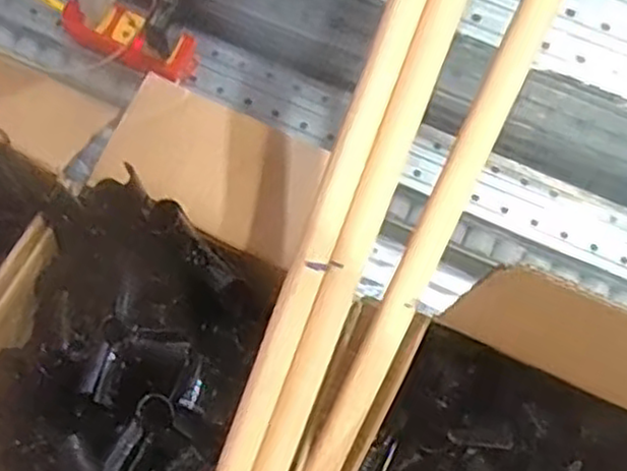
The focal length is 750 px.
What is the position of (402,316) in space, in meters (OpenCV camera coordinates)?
(0.068, 0.064, 0.590)

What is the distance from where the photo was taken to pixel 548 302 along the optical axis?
1.903 feet

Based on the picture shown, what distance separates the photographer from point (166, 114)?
0.724 metres

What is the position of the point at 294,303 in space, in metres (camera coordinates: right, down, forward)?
(-0.016, 0.053, 0.578)

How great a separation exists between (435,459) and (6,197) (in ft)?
1.479

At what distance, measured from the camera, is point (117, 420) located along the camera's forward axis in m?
0.594

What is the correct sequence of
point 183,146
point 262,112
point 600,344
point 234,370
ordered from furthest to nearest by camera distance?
point 262,112
point 183,146
point 234,370
point 600,344

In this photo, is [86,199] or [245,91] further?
[245,91]

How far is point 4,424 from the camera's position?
566 mm

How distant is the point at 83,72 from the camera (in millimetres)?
918

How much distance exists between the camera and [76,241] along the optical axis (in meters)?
0.649

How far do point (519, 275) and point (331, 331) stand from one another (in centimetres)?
14.7

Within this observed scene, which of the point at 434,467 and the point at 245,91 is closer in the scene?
the point at 434,467

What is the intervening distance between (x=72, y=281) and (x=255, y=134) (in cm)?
22.8

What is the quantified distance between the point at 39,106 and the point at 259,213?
9.92 inches

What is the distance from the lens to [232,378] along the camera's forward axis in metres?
0.640

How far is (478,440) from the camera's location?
0.658 metres

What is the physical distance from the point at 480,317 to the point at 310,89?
1.372 ft

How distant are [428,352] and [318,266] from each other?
0.149m

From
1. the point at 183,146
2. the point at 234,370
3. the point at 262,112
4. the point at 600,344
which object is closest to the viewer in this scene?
the point at 600,344

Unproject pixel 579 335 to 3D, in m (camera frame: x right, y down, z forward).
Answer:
(0.194, 0.075, 0.575)

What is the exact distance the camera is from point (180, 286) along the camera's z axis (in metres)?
0.649
